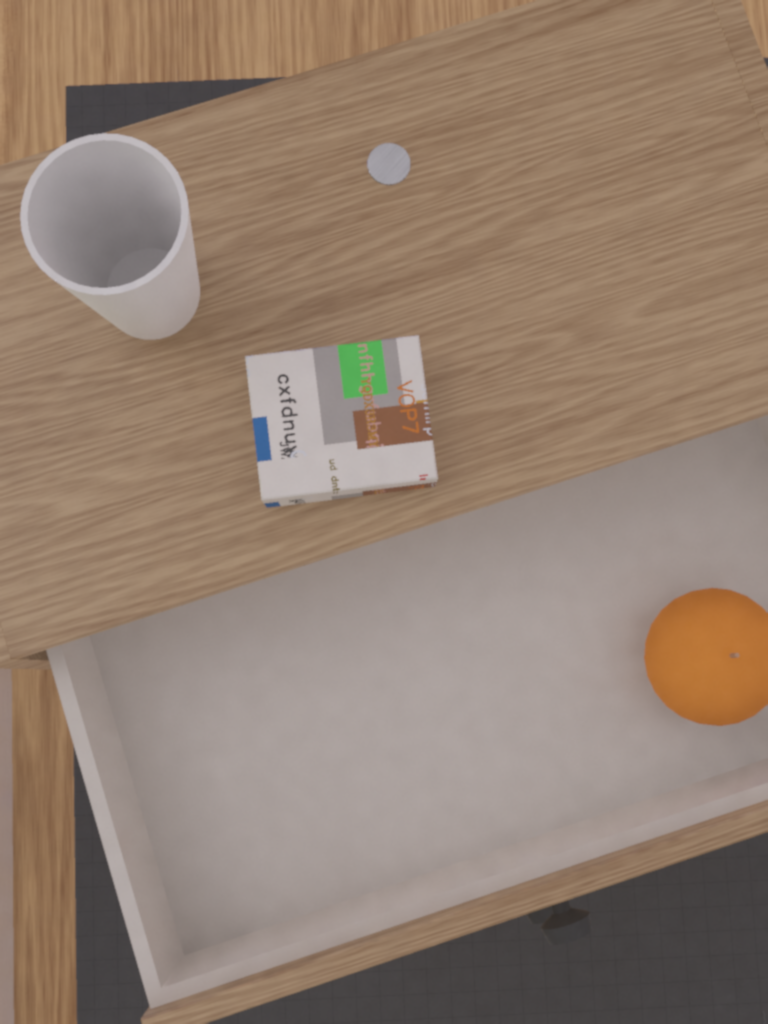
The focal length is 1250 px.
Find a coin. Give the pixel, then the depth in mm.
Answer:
[388, 164], 658 mm

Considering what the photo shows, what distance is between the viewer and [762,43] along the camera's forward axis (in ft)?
6.482

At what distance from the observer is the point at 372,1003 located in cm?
116.1

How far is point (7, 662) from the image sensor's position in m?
0.637

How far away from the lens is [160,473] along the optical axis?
2.093 feet

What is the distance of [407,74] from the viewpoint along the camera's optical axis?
2.186 feet

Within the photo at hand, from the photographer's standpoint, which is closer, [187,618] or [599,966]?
[187,618]

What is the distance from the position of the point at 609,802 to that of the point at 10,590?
357 mm

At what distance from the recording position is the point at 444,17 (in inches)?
77.93

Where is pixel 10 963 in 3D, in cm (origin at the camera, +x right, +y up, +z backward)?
(-53.1, -64.2, -177.7)

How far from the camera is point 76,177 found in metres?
0.564

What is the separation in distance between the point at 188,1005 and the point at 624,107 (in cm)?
51.4

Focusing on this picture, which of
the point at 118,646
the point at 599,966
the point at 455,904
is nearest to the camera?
the point at 455,904

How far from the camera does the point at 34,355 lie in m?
0.646

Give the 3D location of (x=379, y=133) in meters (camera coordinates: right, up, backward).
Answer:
(-0.002, 0.200, -0.662)

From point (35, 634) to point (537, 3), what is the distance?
16.71 inches

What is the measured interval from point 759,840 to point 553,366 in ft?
2.337

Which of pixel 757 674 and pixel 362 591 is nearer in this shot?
pixel 757 674
